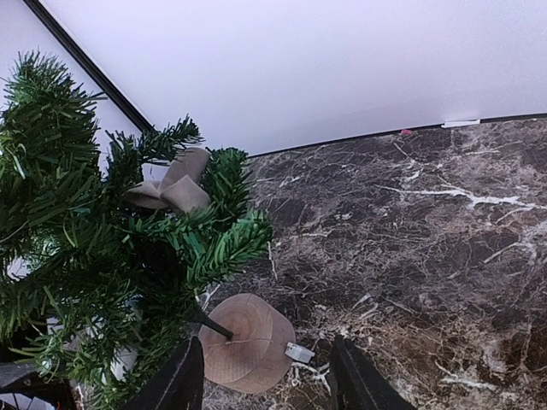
**Question:** For alignment with the beige bow near (171, 188), how should the TCP move sideways and vertically in the tool frame? A rough figure will do. Reply in plain English.
**Answer:** I'd say 7 centimeters to the left and 1 centimeter up.

**Question:** Is the target, the stump near (246, 342), left or right of where the fingers are? Reply in plain English.
**Answer:** Left, no doubt.

**Question:** Depth to the beige bow near (171, 188), please. A rough figure will do. Reply in plain English.
**Answer:** 20 centimeters or so.

